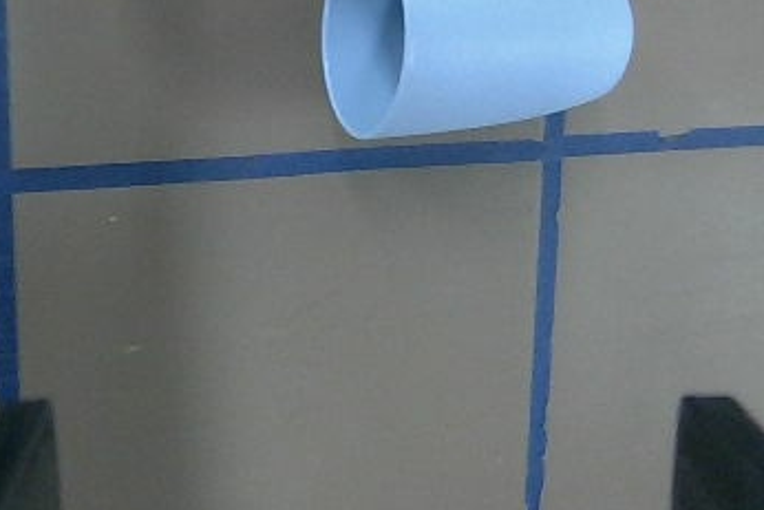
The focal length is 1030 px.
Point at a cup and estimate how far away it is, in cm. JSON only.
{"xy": [451, 34], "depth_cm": 36.5}
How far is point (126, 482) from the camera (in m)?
0.442
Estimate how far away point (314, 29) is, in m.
0.430
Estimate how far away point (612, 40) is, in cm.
39.9
